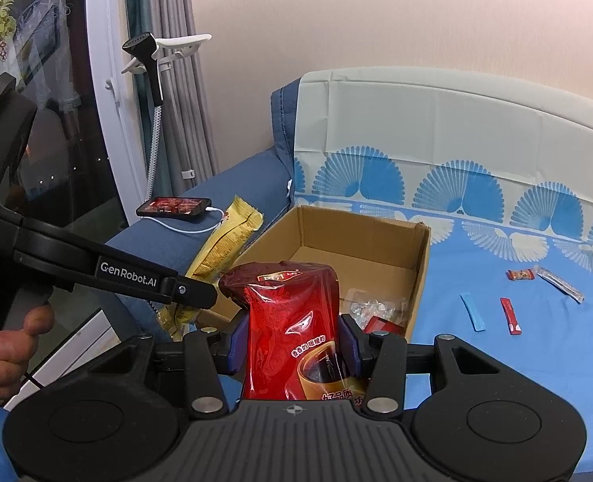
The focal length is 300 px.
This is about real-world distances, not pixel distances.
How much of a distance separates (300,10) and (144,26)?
54.9 centimetres

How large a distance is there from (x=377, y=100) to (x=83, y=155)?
3.768ft

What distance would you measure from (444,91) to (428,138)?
0.142 meters

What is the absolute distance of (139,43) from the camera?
2.093 ft

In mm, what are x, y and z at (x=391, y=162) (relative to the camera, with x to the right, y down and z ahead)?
(259, -216, 771)

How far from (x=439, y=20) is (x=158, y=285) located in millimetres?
1008

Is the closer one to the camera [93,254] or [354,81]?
[93,254]

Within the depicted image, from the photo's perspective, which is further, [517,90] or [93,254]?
[517,90]

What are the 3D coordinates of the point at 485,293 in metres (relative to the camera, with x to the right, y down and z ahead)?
(0.381, 0.103, 0.505)

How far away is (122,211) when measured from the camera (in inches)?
46.04

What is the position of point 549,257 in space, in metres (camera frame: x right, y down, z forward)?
(0.642, 0.036, 0.553)

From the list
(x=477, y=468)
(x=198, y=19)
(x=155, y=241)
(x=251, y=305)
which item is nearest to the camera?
(x=477, y=468)

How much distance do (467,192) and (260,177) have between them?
56.4 centimetres

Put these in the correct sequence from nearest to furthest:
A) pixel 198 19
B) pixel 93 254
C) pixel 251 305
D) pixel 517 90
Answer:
pixel 93 254 < pixel 251 305 < pixel 517 90 < pixel 198 19

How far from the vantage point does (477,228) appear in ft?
2.279

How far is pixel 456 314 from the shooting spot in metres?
0.477

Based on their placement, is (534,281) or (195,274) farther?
(534,281)

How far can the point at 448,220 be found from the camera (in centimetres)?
74.0

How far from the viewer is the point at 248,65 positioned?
0.986m

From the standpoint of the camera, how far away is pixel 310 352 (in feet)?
0.407

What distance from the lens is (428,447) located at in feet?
0.133

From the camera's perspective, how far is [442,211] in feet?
2.476

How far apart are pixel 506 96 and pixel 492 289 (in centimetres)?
51.3
